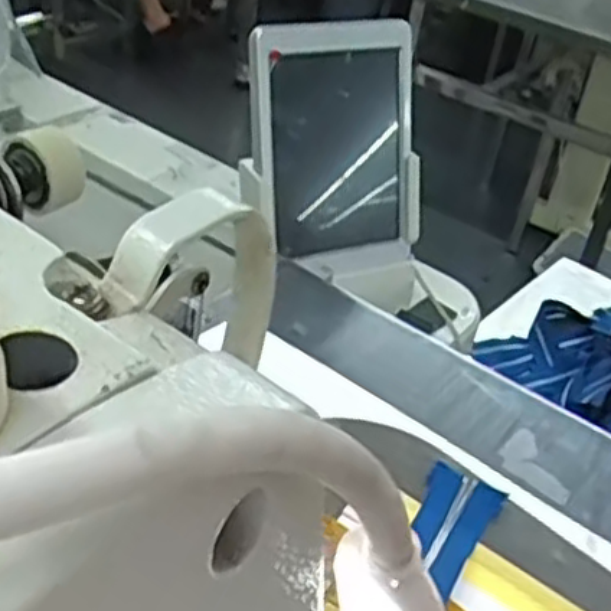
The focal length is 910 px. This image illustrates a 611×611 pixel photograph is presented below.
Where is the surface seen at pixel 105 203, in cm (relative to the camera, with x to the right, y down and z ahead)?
(-15.3, -7.8, 69.2)

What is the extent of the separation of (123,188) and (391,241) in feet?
0.81

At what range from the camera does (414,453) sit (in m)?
0.50

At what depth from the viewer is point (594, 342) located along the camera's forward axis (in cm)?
104.5

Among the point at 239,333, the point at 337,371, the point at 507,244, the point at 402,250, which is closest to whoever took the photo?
the point at 239,333

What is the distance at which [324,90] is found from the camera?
0.74 m

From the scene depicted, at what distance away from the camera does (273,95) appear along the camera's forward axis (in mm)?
704

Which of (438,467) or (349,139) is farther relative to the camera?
(349,139)

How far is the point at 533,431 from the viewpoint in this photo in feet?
1.74

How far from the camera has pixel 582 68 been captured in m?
2.29

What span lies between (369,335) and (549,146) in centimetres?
193.8

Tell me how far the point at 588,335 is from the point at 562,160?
5.005 ft

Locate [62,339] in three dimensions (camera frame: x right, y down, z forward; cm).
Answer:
(-3.6, 0.5, 13.5)

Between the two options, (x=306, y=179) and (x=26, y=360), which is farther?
(x=306, y=179)

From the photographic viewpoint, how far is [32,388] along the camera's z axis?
12.5cm

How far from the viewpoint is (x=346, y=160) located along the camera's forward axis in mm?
766

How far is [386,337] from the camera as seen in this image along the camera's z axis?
578mm

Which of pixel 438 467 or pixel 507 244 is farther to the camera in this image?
pixel 507 244

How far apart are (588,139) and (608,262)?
2.338 feet

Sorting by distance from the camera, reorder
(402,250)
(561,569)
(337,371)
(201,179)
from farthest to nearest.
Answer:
1. (201,179)
2. (402,250)
3. (337,371)
4. (561,569)

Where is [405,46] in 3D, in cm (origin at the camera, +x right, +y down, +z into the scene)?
(8.6, -22.2, 76.9)

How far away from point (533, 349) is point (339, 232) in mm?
355

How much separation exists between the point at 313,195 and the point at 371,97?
0.10m
